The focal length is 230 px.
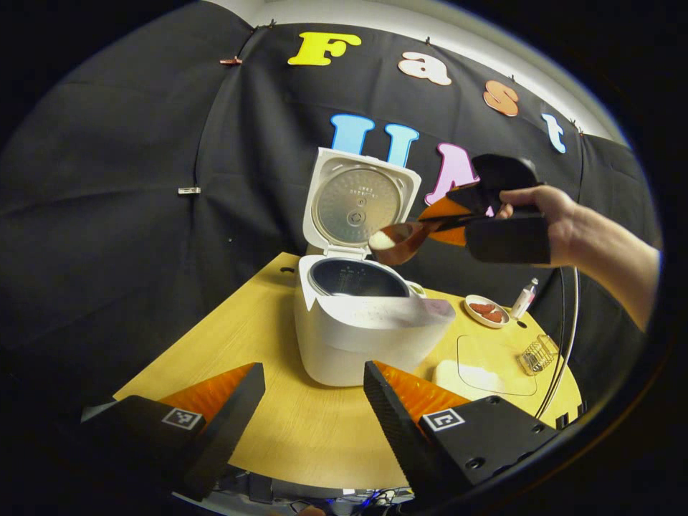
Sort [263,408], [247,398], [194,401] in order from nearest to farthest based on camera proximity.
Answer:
[194,401], [247,398], [263,408]

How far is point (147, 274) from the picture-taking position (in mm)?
579

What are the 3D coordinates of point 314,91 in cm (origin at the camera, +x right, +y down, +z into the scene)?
(-8.2, -74.6, 67.0)

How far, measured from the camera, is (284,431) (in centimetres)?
22.4

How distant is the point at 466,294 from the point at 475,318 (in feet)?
0.733

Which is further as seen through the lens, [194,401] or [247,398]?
[247,398]

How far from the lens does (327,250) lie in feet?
1.753

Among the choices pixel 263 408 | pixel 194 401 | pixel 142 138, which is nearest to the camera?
pixel 194 401

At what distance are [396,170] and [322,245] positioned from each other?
253 mm

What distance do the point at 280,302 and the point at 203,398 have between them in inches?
18.85

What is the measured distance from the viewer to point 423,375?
0.395 m

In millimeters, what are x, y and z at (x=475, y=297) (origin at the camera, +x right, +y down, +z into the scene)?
(537, 171, 805)

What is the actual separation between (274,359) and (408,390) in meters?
0.328

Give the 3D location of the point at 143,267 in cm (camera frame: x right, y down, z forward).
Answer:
(-66.9, 3.3, 55.5)

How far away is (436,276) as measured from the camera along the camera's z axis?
0.884 m

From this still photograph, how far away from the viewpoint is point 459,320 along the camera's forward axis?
0.665m

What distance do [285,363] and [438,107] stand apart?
1086 millimetres

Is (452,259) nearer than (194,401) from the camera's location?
No

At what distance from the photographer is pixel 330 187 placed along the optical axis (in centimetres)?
45.1

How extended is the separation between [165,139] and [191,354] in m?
0.737

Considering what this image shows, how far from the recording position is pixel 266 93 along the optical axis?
2.100ft

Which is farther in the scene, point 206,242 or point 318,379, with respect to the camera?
point 206,242

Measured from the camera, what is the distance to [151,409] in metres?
0.048
